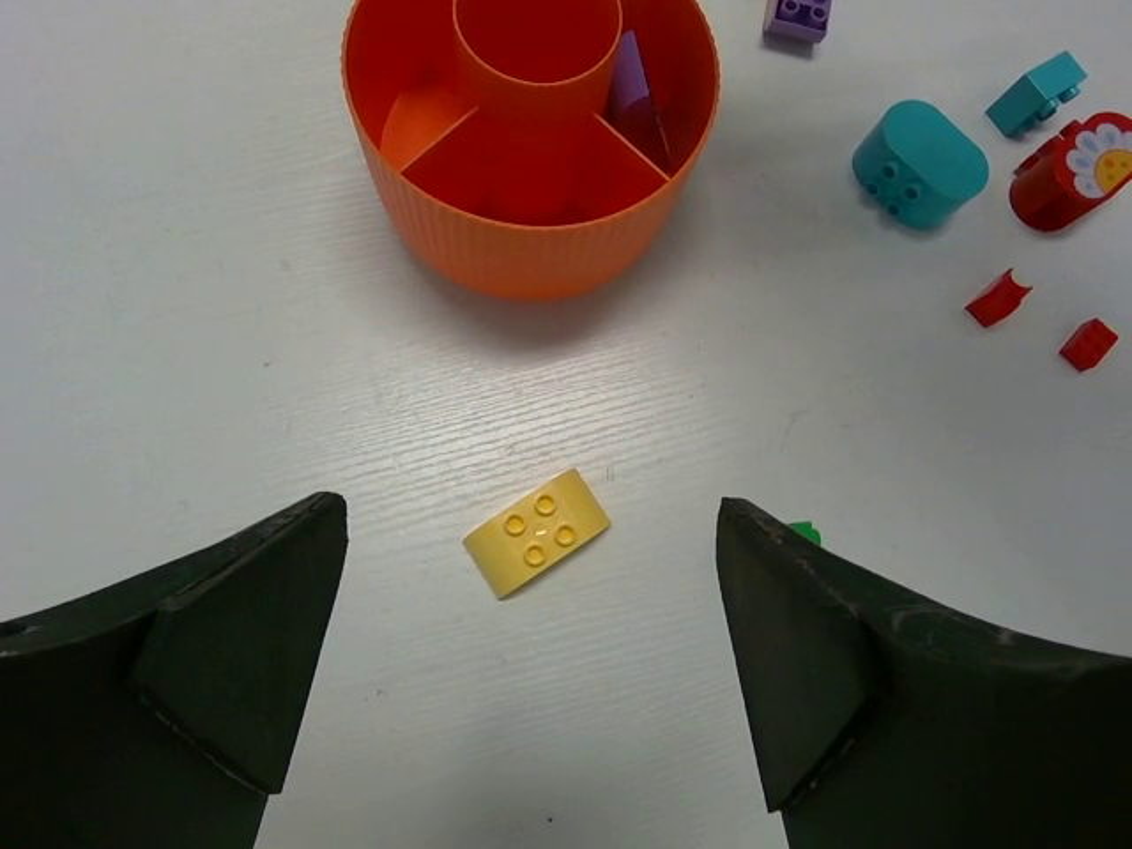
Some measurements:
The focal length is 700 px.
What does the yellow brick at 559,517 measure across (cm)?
About 3.1 centimetres across.

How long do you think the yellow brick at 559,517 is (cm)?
Somewhere around 6.1 centimetres.

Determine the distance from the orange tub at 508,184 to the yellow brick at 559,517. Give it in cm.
That's roughly 14.9 centimetres.

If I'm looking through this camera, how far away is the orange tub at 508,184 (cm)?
30.6 centimetres.

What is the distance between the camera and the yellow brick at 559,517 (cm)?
That's 31.1 centimetres.

